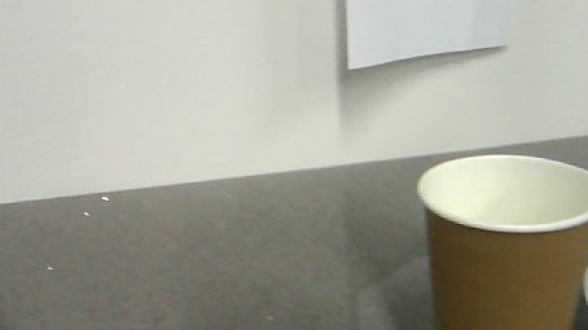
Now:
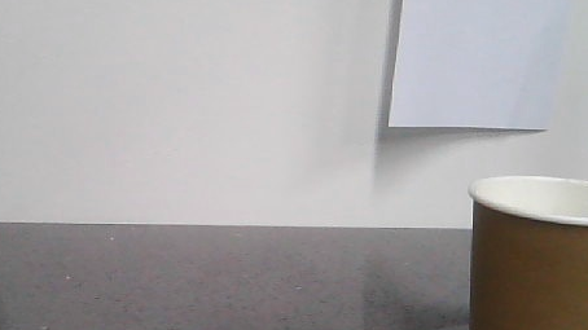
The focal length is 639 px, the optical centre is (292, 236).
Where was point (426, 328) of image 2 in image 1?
[400, 285]
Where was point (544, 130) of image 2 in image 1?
[505, 46]
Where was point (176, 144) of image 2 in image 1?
[136, 107]
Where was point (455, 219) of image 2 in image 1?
[423, 146]
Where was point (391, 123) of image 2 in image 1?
[351, 65]
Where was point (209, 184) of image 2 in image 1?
[175, 143]
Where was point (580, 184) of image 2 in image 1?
[533, 159]
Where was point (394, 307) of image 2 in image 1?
[368, 264]
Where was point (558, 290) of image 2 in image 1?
[512, 286]
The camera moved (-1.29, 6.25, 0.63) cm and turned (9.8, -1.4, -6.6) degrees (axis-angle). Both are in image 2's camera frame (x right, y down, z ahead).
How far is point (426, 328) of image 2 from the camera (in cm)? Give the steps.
In image 1: (400, 285)
Lens distortion: small
Without the rotation = (400, 285) rotated by (-9.8, 1.4, 6.6) degrees = (407, 411)
Parallax in y = 411 - 328 = 83 px
Pixels from centre = 411 - 236 = 175 px
Depth = (focal length * move down - pixels from centre * move ahead) / parallax = (639 * 6.25 - 175 * 0.63) / 83 = (3993.75 - 110.25) / 83 = 3883.5 / 83 = 46.8 cm
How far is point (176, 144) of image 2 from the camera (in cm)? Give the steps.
In image 1: (136, 107)
Lens distortion: small
Without the rotation = (136, 107) rotated by (-9.8, 1.4, 6.6) degrees = (165, 203)
Parallax in y = 203 - 144 = 59 px
Pixels from centre = 203 - 236 = -33 px
Depth = (focal length * move down - pixels from centre * move ahead) / parallax = (639 * 6.25 - (-33) * 0.63) / 59 = (3993.75 - (-20.79)) / 59 = 4014.54 / 59 = 68.0 cm
